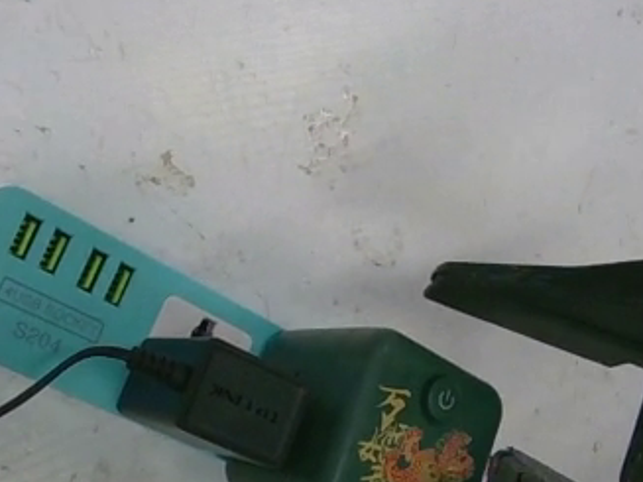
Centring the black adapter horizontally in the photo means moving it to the right.
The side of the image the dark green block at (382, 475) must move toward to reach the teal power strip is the left.
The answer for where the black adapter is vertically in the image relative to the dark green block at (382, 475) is up.
